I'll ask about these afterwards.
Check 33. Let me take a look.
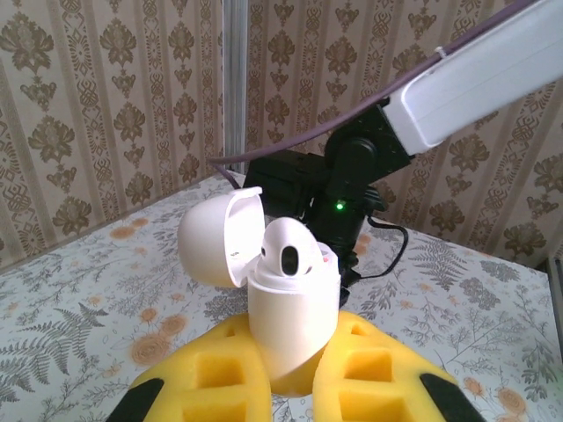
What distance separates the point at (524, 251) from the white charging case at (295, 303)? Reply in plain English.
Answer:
roughly 74 cm
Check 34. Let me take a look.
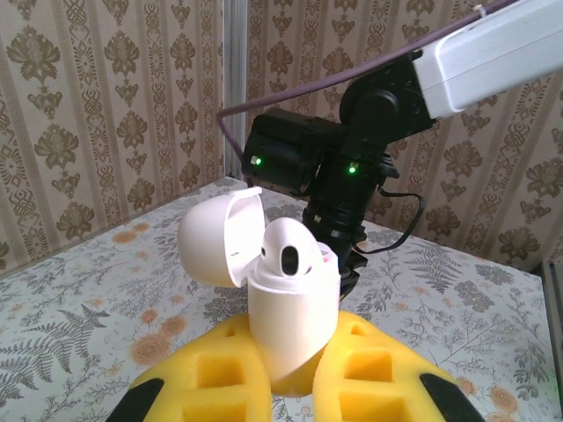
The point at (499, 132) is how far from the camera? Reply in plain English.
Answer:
60 cm from the camera.
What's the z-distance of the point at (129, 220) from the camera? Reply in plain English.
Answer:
Its depth is about 67 cm.
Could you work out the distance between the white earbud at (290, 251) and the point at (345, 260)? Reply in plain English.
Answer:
27 cm
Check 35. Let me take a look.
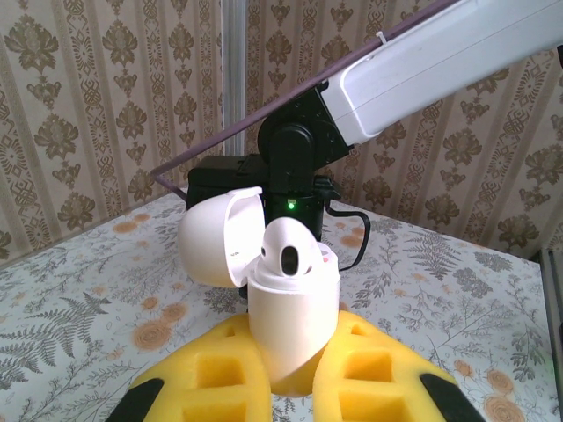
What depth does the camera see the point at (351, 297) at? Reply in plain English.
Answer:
The camera is 50 cm from the point at (351, 297).
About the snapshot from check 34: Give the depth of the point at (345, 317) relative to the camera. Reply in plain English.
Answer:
Roughly 8 cm from the viewpoint.
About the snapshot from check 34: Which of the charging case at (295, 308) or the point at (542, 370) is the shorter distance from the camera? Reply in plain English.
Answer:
The charging case at (295, 308) is nearer.
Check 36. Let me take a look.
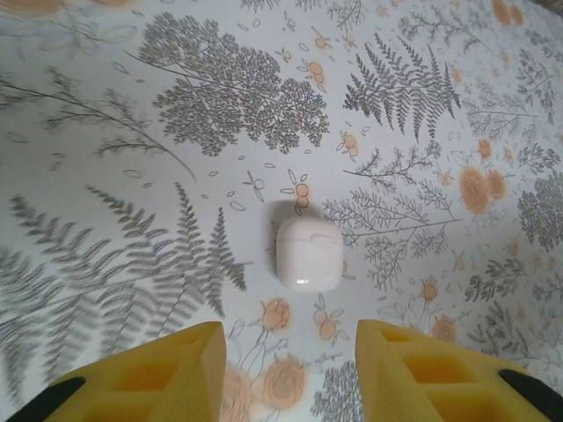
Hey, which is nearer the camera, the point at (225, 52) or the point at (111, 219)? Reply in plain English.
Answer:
The point at (111, 219) is closer.
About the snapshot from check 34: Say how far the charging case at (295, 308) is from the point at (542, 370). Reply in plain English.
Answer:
The distance is about 51 cm.
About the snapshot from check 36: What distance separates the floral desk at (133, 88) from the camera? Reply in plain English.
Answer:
Approximately 19 cm.
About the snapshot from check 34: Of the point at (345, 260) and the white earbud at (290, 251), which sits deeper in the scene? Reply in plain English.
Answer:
I think the point at (345, 260).
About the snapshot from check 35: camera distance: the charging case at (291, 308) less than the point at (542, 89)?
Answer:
yes
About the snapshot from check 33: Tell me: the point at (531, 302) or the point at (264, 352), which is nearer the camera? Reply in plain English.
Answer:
The closer one is the point at (264, 352).
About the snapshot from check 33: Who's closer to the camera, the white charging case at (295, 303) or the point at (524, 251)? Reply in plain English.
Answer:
the white charging case at (295, 303)
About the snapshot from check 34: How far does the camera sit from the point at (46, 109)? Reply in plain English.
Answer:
Close to 52 cm.
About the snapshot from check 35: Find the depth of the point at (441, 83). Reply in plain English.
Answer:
I'd say 24 cm.
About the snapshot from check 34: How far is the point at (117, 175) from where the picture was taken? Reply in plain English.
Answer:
Approximately 66 cm.
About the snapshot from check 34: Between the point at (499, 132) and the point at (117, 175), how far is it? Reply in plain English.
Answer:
Roughly 71 cm in a straight line.
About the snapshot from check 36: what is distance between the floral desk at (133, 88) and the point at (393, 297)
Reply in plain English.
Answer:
roughly 22 cm
